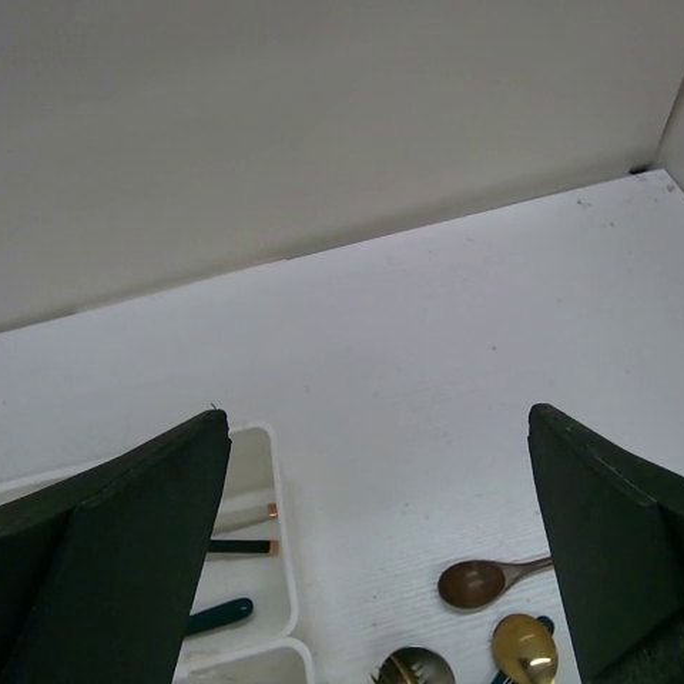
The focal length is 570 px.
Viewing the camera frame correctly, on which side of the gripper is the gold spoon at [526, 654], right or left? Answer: Right
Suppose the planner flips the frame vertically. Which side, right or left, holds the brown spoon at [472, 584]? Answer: Right
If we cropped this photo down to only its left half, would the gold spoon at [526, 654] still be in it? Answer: No
